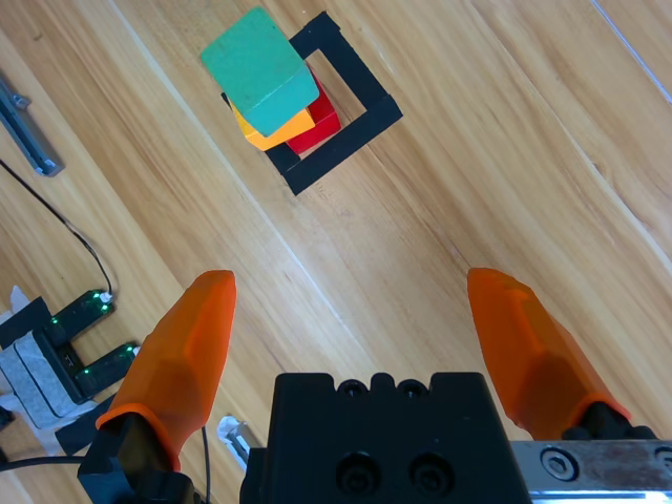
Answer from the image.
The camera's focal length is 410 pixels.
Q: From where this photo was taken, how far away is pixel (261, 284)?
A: 12.8 inches
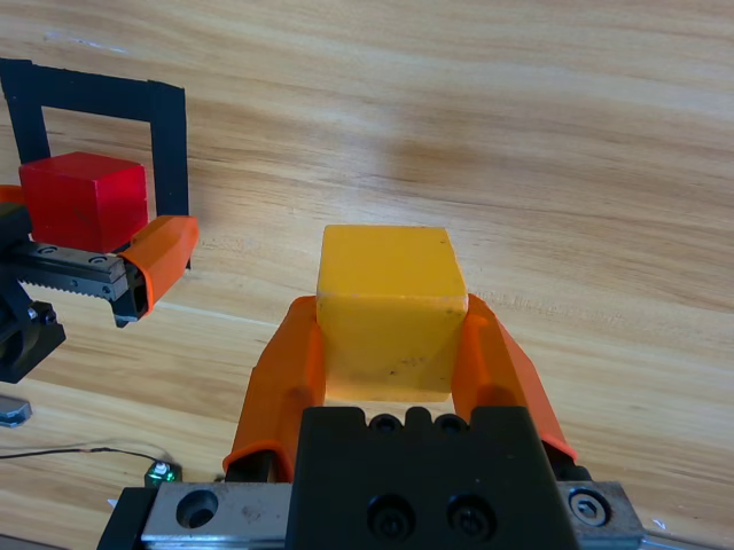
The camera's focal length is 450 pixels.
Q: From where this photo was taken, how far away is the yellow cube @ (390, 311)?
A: 4.9 inches
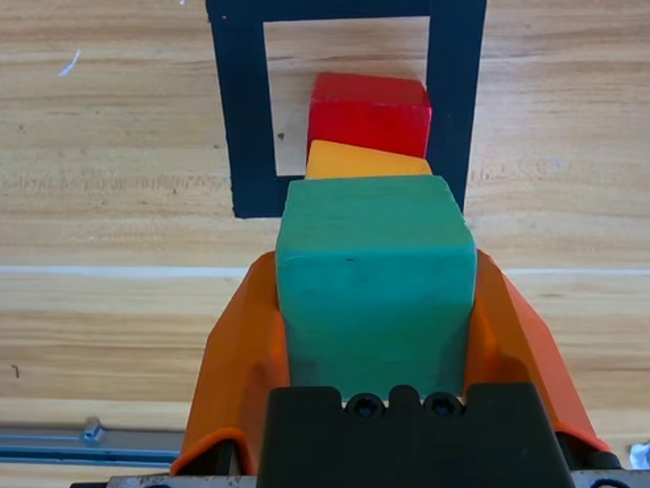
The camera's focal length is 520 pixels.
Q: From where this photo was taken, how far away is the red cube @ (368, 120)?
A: 6.6 inches
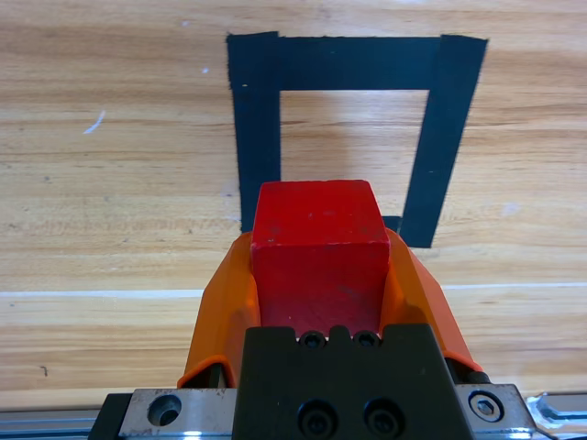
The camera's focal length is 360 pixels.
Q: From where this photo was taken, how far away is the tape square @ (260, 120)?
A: 6.1 inches
